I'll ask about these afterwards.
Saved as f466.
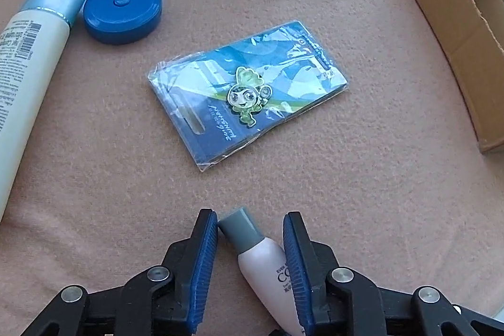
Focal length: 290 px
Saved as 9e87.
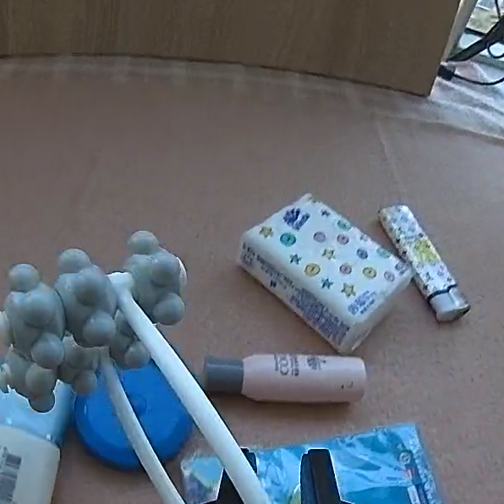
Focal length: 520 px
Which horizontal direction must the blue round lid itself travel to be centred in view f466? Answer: right
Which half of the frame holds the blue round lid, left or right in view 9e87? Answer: left
